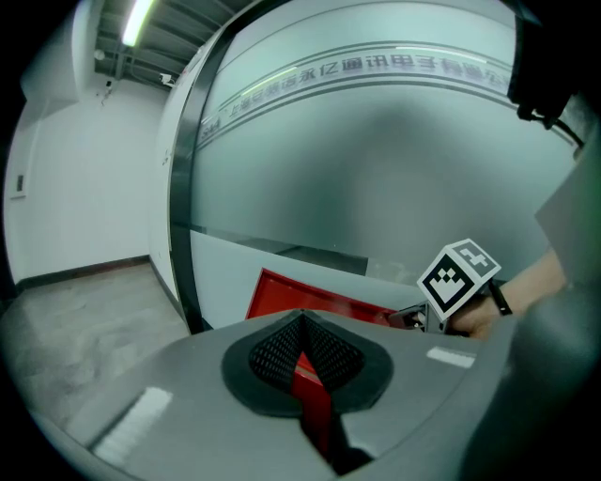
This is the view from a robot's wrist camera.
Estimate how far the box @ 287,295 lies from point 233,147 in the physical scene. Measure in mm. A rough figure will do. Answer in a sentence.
A straight line from point 233,147 to the box @ 287,295 would be 530 mm long.
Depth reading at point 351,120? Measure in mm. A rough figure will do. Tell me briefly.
The distance from the camera to point 351,120 is 257 mm.
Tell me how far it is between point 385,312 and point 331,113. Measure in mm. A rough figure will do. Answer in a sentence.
Measured point to point, point 385,312 and point 331,113 are 480 mm apart.
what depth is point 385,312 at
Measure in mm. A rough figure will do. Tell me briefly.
The camera depth at point 385,312 is 263 mm.
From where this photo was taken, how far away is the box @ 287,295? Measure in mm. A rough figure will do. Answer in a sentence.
Along the camera's viewing axis, the box @ 287,295 is 365 mm out.
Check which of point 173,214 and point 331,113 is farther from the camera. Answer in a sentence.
Of the pair point 173,214 and point 331,113, the one farther out is point 173,214.
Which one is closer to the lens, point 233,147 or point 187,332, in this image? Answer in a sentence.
Between point 233,147 and point 187,332, the lens is nearest to point 233,147.
